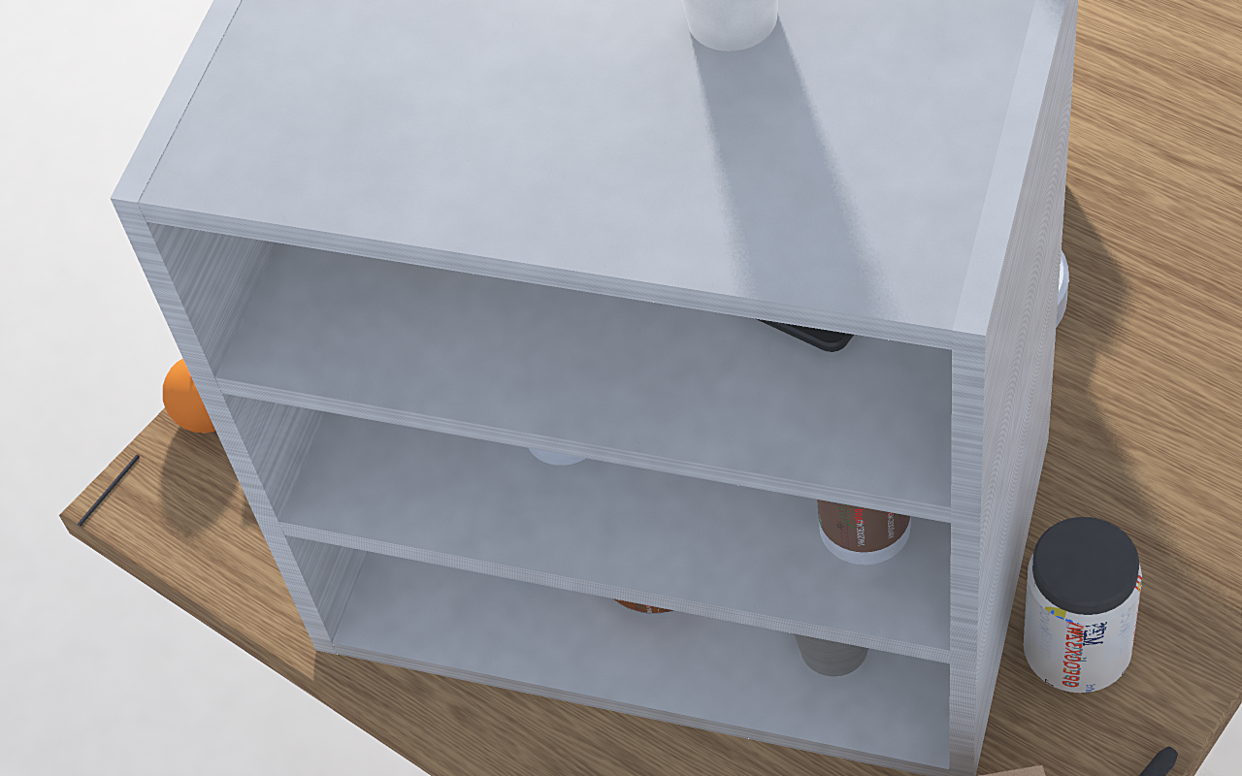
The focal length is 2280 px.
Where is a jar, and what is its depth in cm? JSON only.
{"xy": [1082, 604], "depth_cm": 144.9}
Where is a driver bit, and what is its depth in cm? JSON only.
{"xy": [108, 490], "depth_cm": 173.0}
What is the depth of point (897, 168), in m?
1.18
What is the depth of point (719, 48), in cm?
123.8
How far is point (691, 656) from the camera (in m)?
1.57
